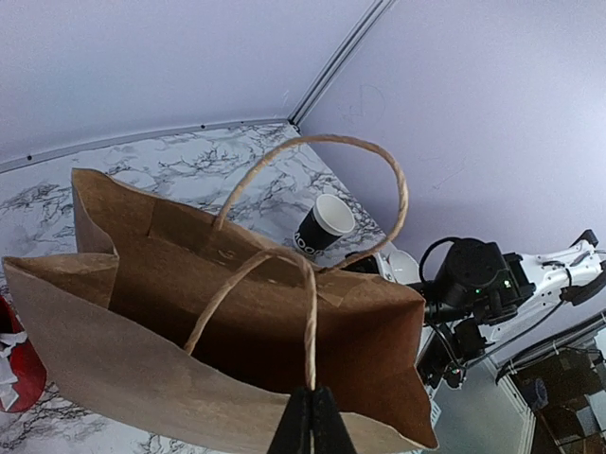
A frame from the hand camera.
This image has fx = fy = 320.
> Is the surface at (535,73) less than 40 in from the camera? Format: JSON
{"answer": true}
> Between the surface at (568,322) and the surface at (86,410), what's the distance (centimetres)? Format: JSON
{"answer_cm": 103.7}
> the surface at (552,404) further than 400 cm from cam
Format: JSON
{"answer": false}
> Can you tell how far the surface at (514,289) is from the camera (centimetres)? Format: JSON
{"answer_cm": 34.0}
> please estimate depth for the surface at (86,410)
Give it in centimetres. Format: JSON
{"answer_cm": 28.2}
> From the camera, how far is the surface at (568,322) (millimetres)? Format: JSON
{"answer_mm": 645}
